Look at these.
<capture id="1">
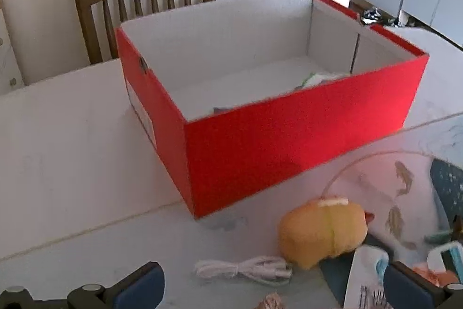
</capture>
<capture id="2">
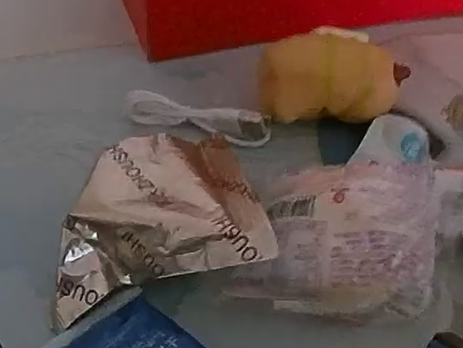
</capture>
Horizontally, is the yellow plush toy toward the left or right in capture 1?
right

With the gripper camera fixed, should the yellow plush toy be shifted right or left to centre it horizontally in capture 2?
left

